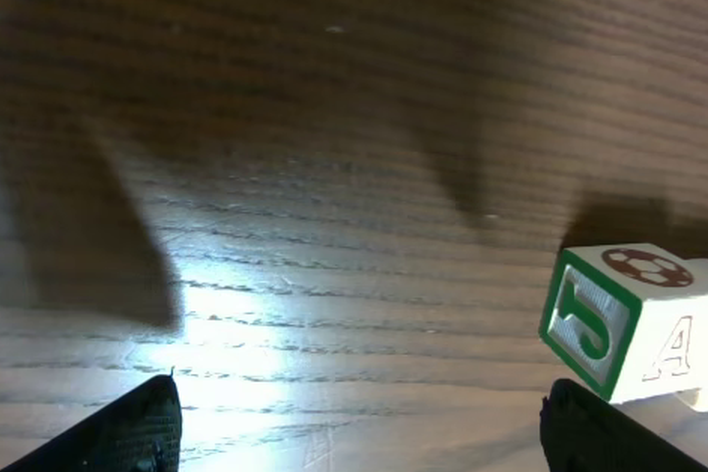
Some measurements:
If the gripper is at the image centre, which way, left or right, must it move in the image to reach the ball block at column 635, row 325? right
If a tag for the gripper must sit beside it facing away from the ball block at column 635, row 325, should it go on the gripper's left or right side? left
